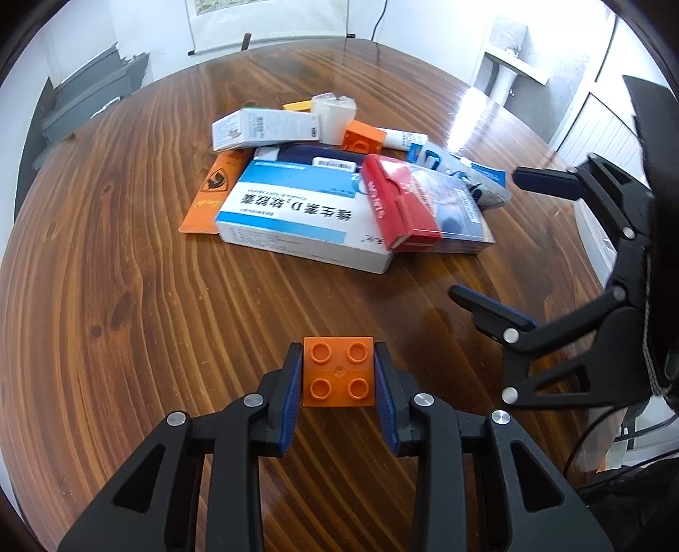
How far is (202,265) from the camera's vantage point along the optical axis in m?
0.154

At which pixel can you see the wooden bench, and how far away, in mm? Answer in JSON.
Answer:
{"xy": [127, 297], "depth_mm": 139}

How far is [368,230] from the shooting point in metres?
0.150

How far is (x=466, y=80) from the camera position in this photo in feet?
2.841

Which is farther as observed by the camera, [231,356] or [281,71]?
[281,71]

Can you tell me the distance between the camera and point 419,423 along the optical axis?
6.9 centimetres

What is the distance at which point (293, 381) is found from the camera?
0.293ft

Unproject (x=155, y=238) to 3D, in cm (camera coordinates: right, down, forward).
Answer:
(-13.4, -3.3, 16.0)

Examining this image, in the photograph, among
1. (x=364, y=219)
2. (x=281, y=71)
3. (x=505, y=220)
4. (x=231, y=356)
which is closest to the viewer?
(x=231, y=356)

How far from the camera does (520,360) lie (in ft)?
0.332

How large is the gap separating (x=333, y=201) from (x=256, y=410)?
0.419ft

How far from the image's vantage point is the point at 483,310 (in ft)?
0.410

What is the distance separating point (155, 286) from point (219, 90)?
0.314 metres

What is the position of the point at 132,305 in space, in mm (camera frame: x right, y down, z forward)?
(-137, 15, 137)

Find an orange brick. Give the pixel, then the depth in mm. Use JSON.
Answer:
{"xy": [340, 371], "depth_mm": 107}

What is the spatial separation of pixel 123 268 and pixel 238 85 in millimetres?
310

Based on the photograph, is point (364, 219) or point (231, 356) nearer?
point (231, 356)

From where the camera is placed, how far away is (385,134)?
201 millimetres

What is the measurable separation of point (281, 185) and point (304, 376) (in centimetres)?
11.9
